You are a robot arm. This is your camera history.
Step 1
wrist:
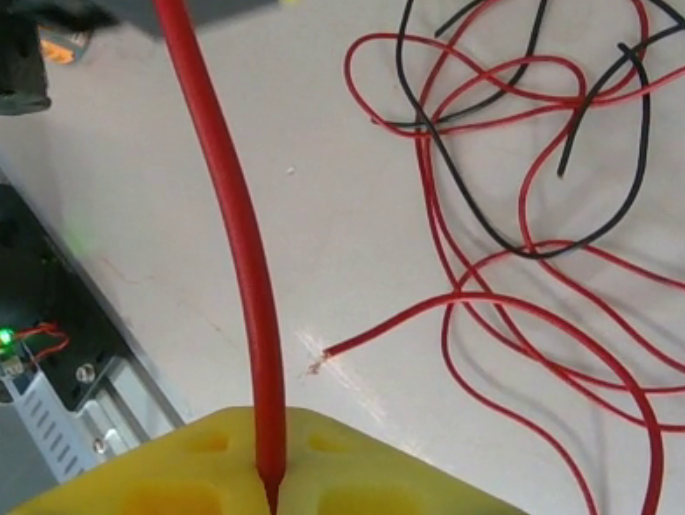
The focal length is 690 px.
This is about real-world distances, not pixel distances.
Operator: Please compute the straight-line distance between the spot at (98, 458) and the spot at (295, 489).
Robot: 463 mm
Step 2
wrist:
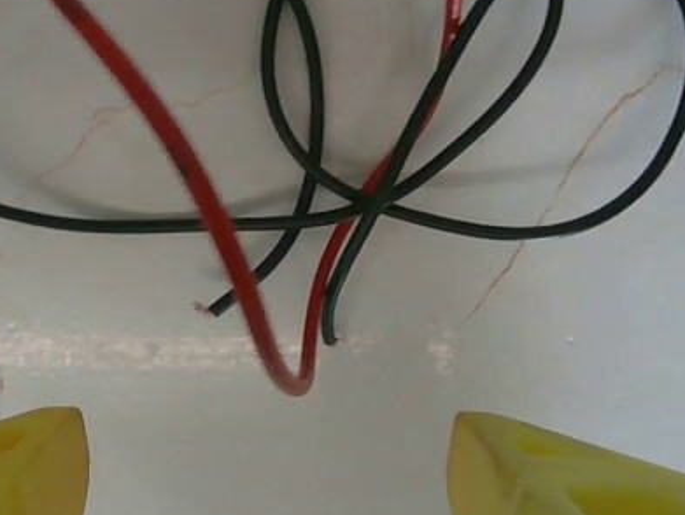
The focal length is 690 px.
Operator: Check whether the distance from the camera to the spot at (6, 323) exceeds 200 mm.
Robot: No
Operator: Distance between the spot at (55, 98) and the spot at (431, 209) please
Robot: 91 mm
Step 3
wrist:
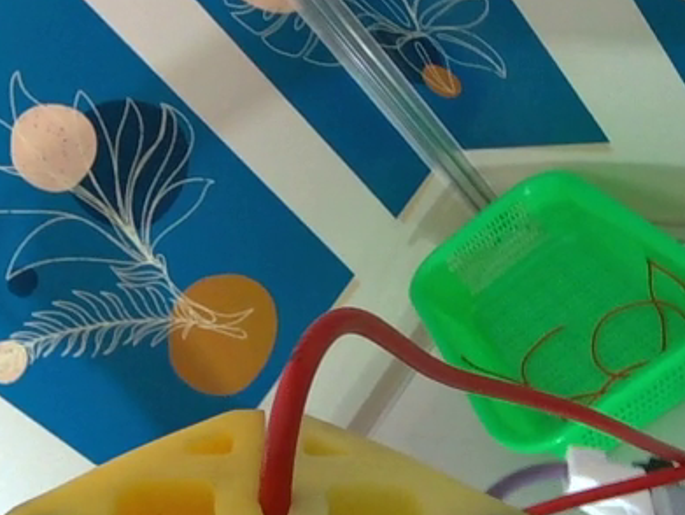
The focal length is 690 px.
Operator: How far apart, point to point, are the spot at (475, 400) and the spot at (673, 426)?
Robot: 185 mm
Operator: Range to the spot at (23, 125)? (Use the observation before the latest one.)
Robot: 148 mm
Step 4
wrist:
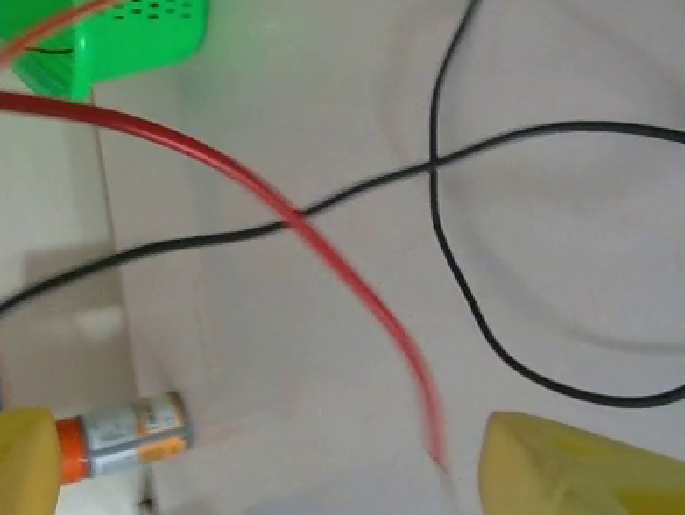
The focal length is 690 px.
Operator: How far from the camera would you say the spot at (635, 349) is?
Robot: 230 mm
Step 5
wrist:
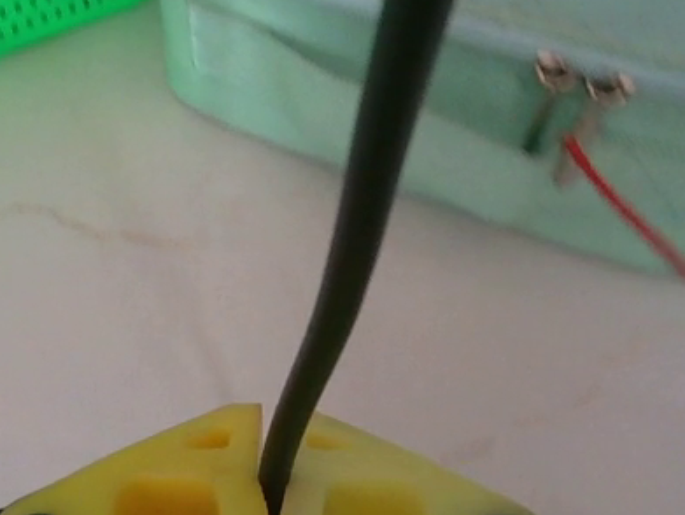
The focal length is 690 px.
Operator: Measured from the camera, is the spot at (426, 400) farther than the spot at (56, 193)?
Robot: No
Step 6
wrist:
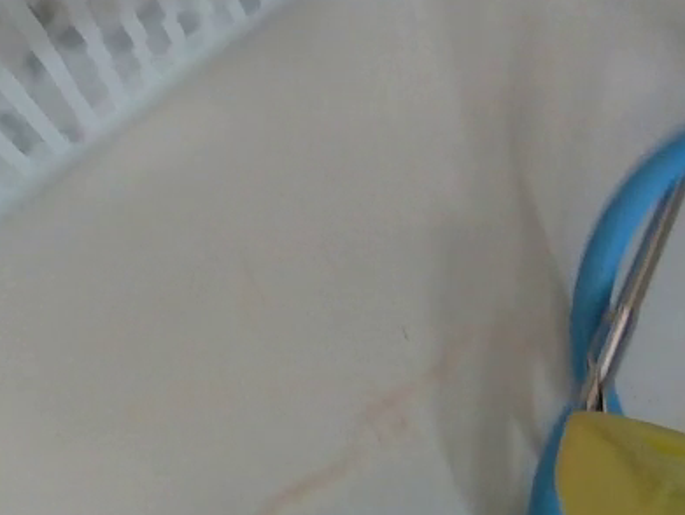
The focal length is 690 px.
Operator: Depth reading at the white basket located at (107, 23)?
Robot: 141 mm
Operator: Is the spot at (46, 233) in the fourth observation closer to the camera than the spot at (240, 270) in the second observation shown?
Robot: No
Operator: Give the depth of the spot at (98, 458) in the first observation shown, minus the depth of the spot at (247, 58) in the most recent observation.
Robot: 277 mm
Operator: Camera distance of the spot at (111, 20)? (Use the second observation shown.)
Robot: 142 mm
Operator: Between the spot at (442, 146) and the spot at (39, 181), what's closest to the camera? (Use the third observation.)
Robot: The spot at (39, 181)
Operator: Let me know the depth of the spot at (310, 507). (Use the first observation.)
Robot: 70 mm
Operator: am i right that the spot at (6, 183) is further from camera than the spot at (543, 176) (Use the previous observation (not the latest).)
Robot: Yes
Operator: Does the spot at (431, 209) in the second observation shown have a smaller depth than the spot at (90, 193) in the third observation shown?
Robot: Yes
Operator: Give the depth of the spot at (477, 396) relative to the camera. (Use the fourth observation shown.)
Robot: 293 mm
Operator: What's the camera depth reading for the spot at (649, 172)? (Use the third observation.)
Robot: 859 mm
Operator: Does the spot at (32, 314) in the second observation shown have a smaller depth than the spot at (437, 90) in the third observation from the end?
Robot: Yes
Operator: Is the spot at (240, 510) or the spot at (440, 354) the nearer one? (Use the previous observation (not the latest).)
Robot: The spot at (240, 510)
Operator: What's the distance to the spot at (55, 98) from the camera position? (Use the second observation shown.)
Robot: 147 mm
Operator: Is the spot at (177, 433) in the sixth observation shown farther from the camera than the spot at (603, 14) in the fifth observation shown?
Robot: No
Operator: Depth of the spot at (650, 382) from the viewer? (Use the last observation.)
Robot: 170 mm
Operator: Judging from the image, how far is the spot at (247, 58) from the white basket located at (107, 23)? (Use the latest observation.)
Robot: 72 mm
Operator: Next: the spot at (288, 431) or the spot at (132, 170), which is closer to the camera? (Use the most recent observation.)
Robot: The spot at (288, 431)
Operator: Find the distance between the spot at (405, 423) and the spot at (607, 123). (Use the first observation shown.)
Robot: 186 mm
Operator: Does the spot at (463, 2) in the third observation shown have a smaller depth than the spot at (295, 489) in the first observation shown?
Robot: No
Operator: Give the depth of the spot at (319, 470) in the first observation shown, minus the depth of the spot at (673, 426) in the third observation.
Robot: -645 mm
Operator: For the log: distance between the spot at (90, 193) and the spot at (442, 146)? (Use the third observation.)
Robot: 528 mm
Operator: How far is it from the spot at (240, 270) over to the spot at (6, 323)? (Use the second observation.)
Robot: 60 mm
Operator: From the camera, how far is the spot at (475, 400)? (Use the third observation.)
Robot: 770 mm
